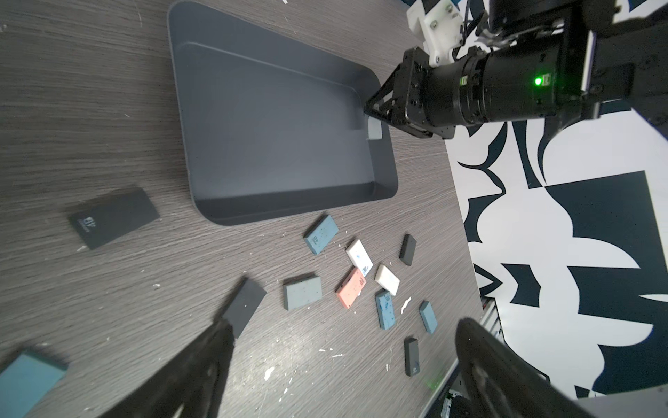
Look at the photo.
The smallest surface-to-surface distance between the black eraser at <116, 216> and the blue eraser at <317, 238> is 143 millimetres.
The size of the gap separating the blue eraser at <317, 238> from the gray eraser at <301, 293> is 25 millimetres.
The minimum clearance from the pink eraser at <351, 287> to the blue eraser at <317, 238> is 54 millimetres.
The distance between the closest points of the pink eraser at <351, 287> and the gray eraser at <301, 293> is 29 millimetres.
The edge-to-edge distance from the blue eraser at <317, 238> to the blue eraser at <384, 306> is 115 millimetres.
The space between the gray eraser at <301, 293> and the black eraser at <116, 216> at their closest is 131 millimetres.
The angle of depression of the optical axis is 50°.
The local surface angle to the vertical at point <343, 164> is 89°.
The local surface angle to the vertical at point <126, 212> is 87°.
